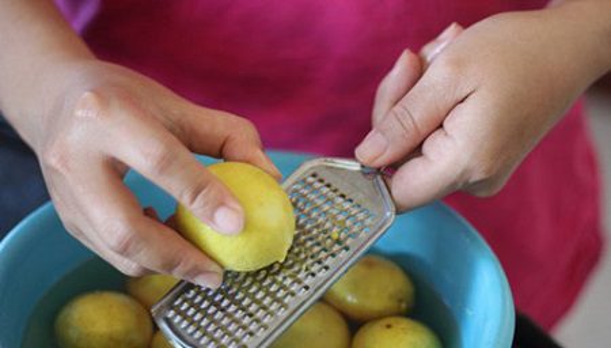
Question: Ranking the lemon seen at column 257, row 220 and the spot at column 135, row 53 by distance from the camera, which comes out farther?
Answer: spot at column 135, row 53

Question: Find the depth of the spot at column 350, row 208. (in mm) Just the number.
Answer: 600

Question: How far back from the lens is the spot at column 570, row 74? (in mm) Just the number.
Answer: 639

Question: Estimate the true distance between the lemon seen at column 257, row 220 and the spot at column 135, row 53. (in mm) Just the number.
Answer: 207

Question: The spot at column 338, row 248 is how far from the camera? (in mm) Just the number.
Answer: 580

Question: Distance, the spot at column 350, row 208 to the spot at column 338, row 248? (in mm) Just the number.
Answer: 28

